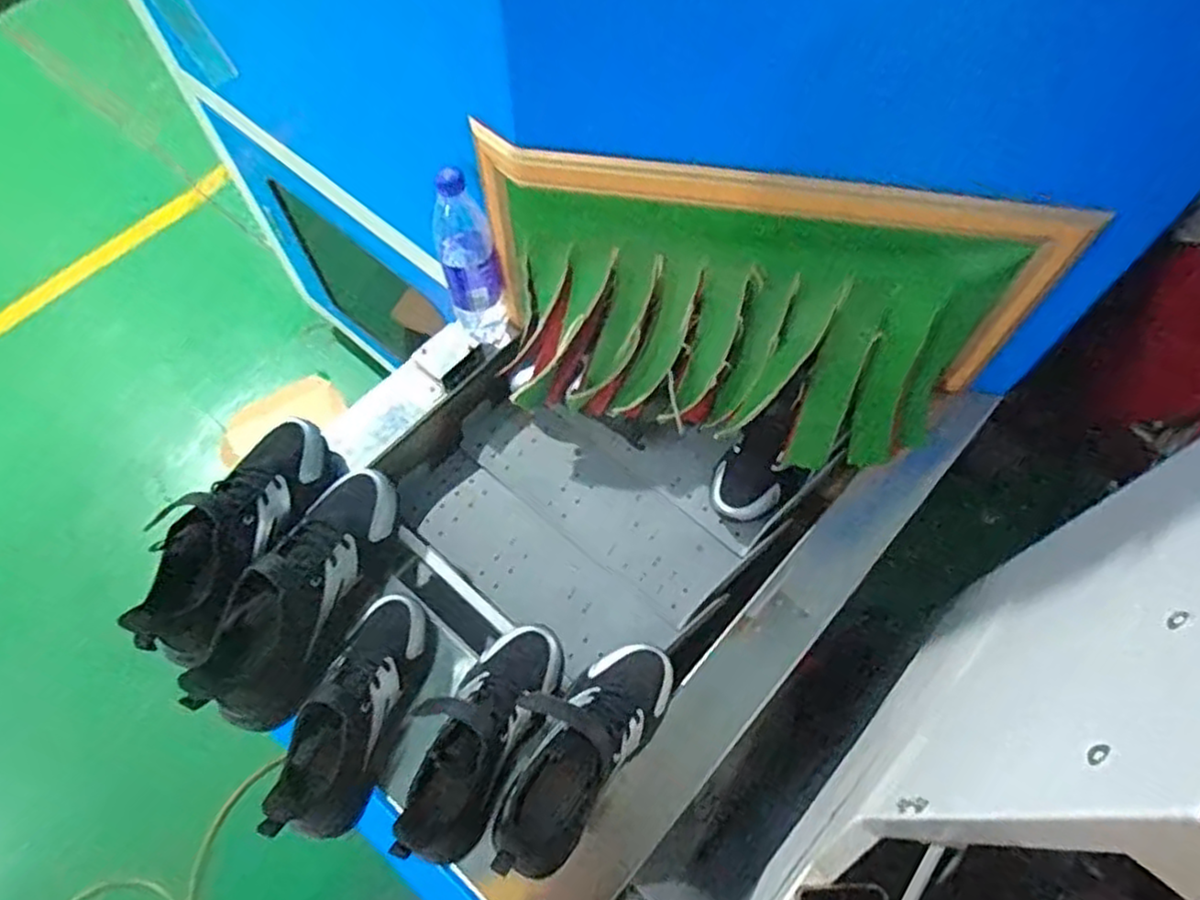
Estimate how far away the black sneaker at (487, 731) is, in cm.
66.6
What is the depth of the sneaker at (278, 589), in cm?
73.7
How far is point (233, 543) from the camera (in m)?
0.692
